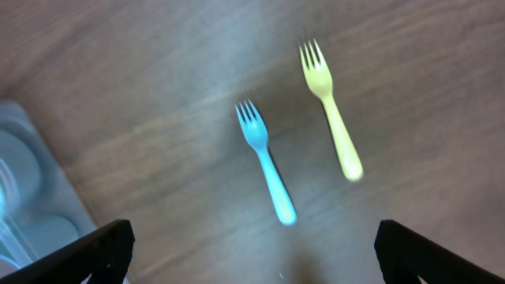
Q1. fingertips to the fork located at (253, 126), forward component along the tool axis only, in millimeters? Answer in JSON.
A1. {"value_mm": 187}

